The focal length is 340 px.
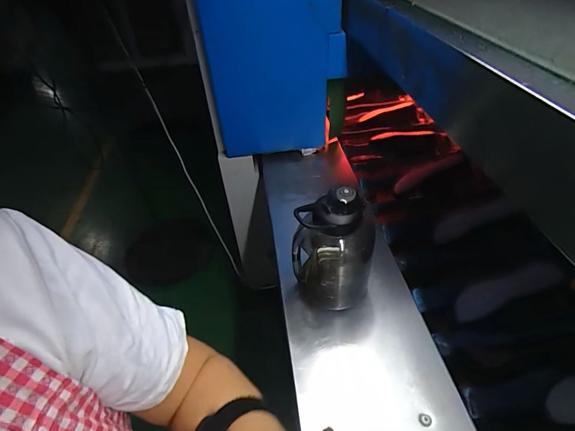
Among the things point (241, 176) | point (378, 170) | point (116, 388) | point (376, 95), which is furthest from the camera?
point (376, 95)

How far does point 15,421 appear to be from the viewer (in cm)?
16.3

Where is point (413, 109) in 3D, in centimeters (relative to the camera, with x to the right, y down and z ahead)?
(44.6, -37.7, 122.0)

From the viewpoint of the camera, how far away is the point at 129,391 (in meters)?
0.23

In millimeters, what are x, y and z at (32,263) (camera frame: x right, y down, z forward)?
(-133, 25, 179)

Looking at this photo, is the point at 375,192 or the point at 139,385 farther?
the point at 375,192

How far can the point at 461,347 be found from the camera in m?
0.60

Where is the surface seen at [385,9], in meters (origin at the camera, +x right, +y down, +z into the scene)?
(0.161, -0.339, 0.564)

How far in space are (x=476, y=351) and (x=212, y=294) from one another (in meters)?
1.51

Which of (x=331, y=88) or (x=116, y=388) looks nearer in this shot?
(x=116, y=388)

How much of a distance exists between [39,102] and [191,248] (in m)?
0.94

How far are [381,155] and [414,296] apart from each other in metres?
0.59

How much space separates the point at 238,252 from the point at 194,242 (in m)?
0.58

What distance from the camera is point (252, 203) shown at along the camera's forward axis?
115.6cm

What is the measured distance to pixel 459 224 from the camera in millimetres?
777

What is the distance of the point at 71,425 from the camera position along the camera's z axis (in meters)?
0.19

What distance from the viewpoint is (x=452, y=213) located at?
2.725 feet

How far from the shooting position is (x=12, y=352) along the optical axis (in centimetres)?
16.7

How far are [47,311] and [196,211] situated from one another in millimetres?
1629

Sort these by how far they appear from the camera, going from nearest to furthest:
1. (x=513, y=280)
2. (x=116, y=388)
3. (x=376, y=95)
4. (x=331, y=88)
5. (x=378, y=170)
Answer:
(x=116, y=388) < (x=513, y=280) < (x=331, y=88) < (x=378, y=170) < (x=376, y=95)

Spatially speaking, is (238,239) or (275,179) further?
(238,239)

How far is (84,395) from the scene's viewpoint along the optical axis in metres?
0.20

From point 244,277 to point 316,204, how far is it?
3.026 feet
